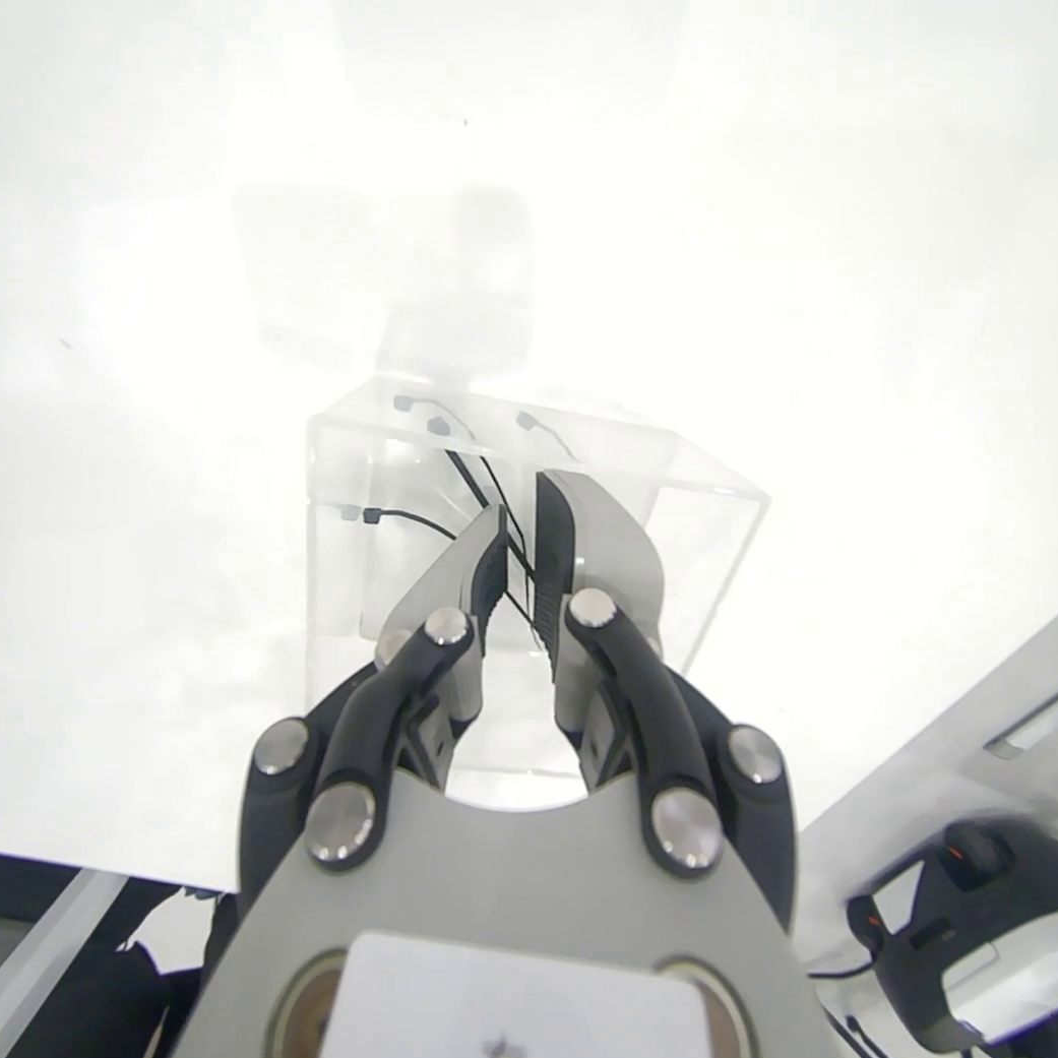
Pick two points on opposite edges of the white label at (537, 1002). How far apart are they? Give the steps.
Actual size: about 3.5 cm
Edge pixels: (335, 1002), (702, 1002)
Size in pixels = 702 - 335 = 367 px
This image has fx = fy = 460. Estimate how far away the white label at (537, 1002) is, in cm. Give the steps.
Depth = focal length * actual size / size in pixels = 460 * 3.5 / 367 = 4.4 cm
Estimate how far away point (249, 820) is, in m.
0.064
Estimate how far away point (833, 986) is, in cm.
179.9
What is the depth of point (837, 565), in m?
0.157
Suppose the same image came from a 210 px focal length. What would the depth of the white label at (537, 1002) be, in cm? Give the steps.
Depth = focal length * actual size / size in pixels = 210 * 3.5 / 367 = 2.0 cm
